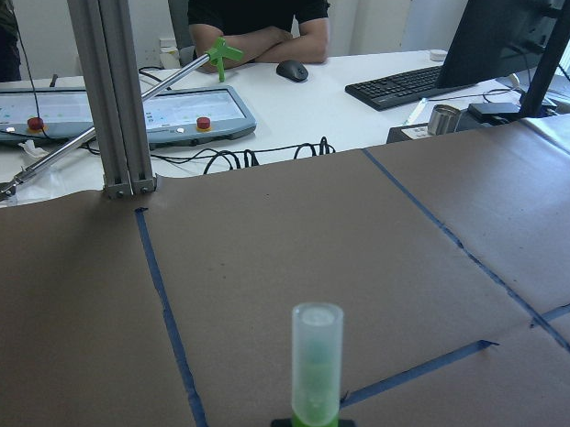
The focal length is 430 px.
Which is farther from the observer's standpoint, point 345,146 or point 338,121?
point 338,121

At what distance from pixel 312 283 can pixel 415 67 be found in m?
1.164

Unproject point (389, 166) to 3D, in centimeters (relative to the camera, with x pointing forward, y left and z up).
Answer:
(73.8, -18.1, 8.2)

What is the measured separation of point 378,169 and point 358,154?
0.172 ft

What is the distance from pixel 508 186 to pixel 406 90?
0.599m

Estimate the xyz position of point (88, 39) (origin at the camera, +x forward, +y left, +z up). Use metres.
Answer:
(0.465, 0.214, 0.189)

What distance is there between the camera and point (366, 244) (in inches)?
22.75

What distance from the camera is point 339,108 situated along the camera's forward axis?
3.744 feet

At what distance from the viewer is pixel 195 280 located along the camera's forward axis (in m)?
0.502

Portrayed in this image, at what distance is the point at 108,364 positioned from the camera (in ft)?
1.350

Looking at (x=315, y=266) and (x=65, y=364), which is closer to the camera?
(x=65, y=364)

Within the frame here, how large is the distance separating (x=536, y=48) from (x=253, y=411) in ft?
3.641

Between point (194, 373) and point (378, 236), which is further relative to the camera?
point (378, 236)

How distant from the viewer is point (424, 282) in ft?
1.746

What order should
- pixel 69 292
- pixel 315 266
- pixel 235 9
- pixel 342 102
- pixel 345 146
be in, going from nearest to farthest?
pixel 69 292
pixel 315 266
pixel 345 146
pixel 342 102
pixel 235 9

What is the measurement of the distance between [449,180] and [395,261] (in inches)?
9.51

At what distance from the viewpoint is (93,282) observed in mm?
487

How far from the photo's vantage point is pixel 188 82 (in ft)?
3.836

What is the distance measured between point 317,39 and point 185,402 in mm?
1230

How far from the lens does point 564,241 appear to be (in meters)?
0.619

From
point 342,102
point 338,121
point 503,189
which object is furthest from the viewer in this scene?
point 342,102

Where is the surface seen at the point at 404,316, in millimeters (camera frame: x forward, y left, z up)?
(487, -136, -118)

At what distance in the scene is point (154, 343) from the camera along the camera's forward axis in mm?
434
